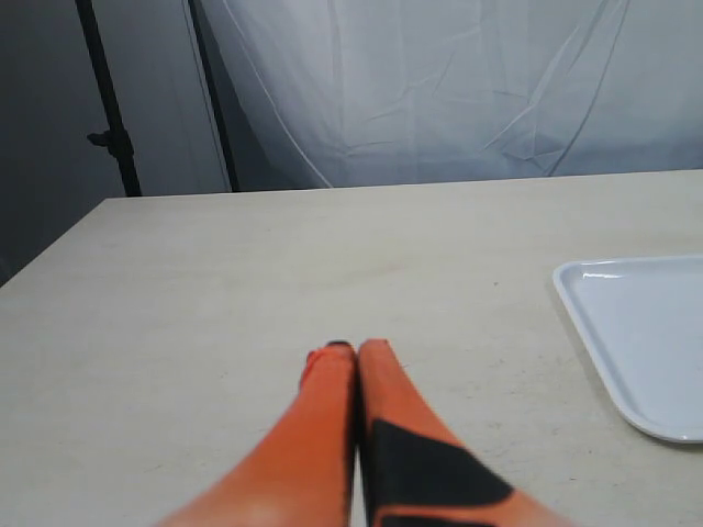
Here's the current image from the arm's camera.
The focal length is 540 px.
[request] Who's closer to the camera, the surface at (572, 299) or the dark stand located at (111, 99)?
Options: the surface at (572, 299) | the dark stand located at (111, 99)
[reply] the surface at (572, 299)
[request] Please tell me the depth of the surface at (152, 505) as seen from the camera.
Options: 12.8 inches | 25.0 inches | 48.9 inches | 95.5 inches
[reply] 12.8 inches
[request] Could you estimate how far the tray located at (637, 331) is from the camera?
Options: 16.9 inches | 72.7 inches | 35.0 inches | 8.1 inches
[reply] 16.9 inches
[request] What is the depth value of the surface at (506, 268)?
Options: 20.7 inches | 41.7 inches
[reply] 20.7 inches
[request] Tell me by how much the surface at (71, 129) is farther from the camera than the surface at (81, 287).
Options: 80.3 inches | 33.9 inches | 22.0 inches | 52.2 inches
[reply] 22.0 inches
